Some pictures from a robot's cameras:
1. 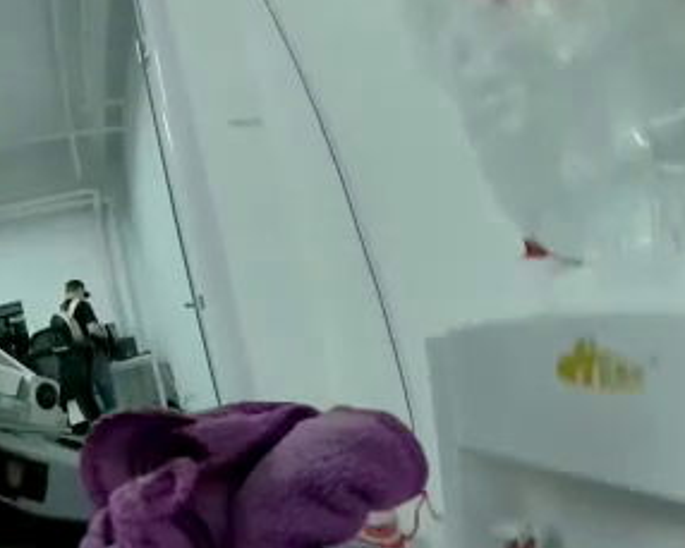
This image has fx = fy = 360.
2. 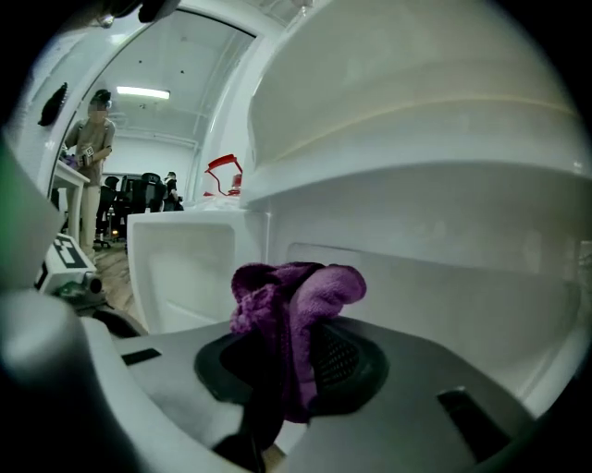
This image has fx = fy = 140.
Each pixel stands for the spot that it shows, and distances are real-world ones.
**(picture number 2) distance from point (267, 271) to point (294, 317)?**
3.5 cm.

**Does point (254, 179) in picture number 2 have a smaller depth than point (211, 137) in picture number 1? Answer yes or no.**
Yes.

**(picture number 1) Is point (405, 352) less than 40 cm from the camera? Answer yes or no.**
No.

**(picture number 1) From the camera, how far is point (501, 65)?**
26.5 cm.

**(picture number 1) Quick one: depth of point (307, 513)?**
7.4 cm.

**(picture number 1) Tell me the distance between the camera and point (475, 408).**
28.0 cm.

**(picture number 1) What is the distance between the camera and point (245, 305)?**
89.6 cm.

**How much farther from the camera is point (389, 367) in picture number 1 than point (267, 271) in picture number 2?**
61.6 cm.

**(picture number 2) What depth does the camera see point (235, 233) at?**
14.4 cm.

